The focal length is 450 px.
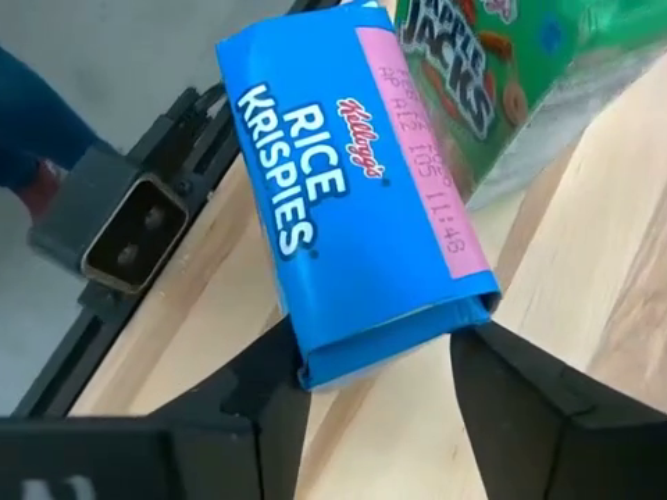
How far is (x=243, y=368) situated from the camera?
72 mm

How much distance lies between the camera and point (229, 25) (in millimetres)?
1215

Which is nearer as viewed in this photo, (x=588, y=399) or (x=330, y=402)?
(x=588, y=399)

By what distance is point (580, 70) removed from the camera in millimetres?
106

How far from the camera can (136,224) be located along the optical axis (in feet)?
0.561

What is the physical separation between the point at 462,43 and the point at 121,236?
13.5cm

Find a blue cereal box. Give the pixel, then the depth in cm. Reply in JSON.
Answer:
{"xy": [352, 181], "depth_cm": 8.3}

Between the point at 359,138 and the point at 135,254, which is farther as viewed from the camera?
the point at 135,254

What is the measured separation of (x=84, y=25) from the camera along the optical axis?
1.242 meters

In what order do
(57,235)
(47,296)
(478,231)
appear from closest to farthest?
(57,235), (478,231), (47,296)

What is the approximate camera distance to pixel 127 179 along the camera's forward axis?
160 millimetres

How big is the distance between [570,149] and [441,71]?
98 millimetres

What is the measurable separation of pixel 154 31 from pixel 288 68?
1353 mm

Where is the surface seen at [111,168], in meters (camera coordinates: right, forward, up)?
(-0.080, 0.161, 0.029)

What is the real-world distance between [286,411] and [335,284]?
0.025 m

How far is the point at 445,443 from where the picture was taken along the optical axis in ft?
0.604

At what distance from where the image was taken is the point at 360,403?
0.624 ft

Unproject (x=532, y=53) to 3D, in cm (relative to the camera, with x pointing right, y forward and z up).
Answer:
(4.9, 11.0, 4.8)
